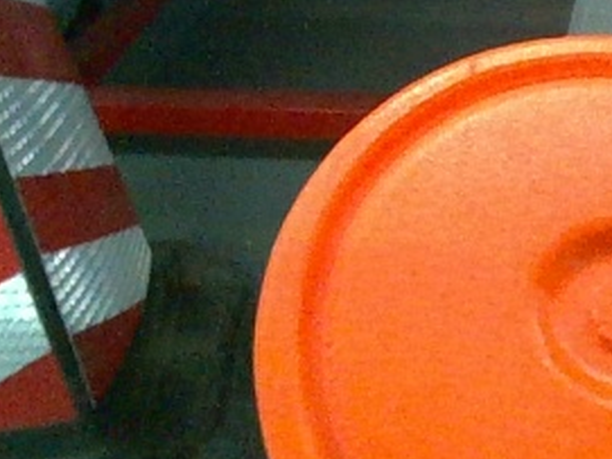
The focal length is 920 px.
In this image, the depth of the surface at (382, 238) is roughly 0.066 meters.
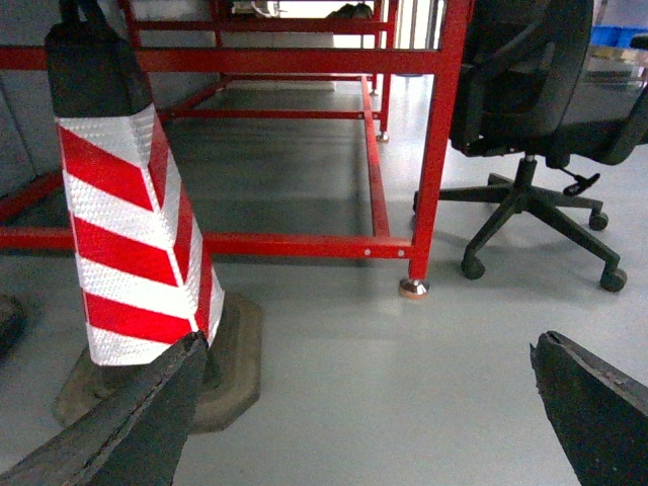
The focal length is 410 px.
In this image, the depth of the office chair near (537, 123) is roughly 0.918 meters.
